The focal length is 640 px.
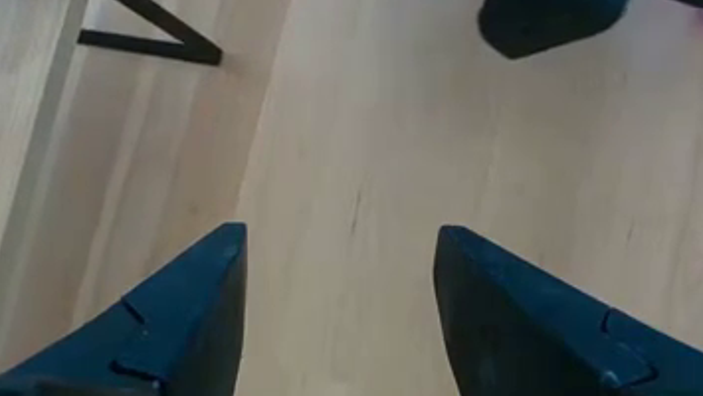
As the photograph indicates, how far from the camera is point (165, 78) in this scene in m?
0.41

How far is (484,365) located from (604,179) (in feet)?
0.93

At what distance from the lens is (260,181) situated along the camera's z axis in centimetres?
39.1

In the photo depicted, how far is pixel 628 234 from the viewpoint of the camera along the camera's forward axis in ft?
1.12

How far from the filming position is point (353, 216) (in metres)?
0.38

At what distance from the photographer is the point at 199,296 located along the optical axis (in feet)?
0.26

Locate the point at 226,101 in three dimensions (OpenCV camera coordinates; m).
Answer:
(-0.080, -0.062, 0.402)

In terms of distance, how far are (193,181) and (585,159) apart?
229mm

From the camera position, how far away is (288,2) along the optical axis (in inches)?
15.70

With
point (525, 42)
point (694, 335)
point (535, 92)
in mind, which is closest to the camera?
point (525, 42)

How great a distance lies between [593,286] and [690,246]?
0.162 feet

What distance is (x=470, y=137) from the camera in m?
0.36

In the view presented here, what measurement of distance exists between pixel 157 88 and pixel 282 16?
9.7 centimetres

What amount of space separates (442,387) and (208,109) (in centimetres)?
21.5

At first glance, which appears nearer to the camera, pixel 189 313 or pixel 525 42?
pixel 189 313

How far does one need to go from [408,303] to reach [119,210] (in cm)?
19.6

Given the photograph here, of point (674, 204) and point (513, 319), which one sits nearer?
point (513, 319)

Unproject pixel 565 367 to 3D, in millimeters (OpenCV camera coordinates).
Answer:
(21, 17, 67)

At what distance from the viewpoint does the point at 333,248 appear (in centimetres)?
37.6

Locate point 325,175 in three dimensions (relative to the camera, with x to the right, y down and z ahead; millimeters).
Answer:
(-16, -14, 382)

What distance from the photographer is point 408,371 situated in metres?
0.36

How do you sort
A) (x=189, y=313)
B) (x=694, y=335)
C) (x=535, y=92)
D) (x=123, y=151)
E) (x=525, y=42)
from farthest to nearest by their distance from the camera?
(x=123, y=151) > (x=535, y=92) > (x=694, y=335) > (x=525, y=42) > (x=189, y=313)

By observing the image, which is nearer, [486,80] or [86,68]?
[486,80]
